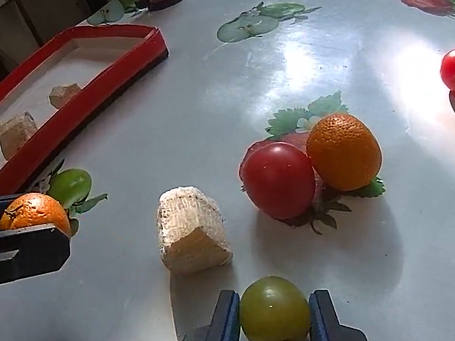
**would the orange at (x=341, y=147) be more than 0.06 meters across**
no

**Which has the lower depth value, the orange at (x=341, y=147) or the green fruit at (x=273, y=315)?**
the green fruit

